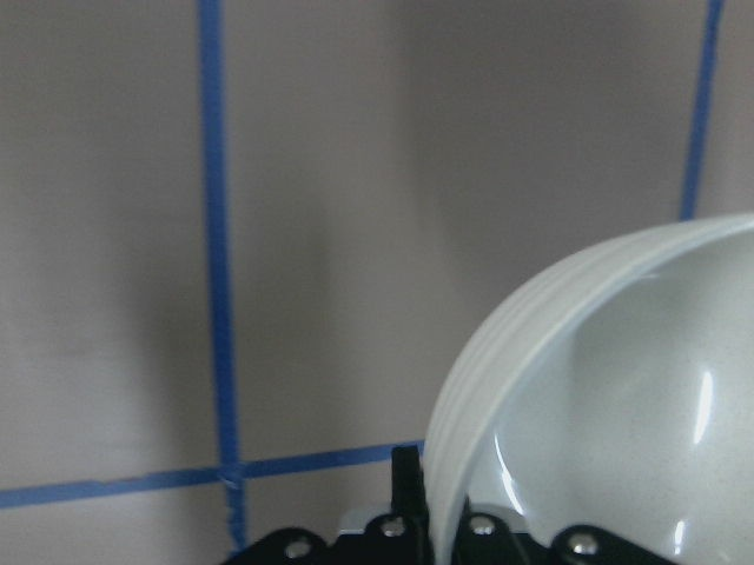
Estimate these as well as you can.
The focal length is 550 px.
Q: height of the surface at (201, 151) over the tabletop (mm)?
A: 0
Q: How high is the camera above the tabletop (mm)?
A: 259
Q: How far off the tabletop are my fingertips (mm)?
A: 121
